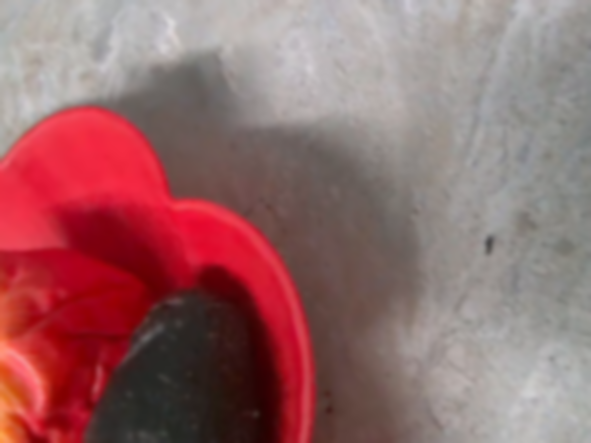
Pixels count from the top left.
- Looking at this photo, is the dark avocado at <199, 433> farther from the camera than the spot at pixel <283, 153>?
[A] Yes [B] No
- B
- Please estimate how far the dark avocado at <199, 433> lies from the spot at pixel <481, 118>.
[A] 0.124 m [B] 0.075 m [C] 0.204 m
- A
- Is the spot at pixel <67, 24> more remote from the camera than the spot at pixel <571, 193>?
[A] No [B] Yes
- B
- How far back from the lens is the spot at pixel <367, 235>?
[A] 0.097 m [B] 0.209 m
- B
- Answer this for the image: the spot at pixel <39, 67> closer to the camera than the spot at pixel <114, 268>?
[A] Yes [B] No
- B
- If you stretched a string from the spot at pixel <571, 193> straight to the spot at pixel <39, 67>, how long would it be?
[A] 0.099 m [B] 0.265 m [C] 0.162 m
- B
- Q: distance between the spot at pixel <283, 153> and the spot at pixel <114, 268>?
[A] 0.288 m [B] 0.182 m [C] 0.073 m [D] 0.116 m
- C
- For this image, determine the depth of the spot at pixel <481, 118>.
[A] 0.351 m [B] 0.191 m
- B
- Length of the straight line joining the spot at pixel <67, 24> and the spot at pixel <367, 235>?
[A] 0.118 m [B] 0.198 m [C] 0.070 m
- B
